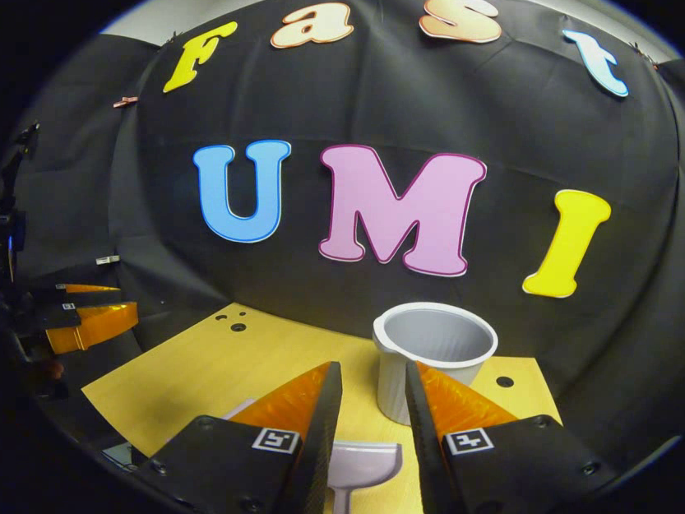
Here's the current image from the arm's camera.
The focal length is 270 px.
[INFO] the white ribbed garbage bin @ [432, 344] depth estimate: 570 mm.
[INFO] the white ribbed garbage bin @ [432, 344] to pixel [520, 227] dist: 371 mm.
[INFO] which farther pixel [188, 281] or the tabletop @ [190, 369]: Pixel [188, 281].
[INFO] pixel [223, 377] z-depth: 583 mm.
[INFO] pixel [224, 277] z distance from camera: 889 mm.
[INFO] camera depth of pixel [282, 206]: 676 mm.
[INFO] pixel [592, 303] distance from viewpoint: 445 mm.
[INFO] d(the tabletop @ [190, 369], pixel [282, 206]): 582 mm.
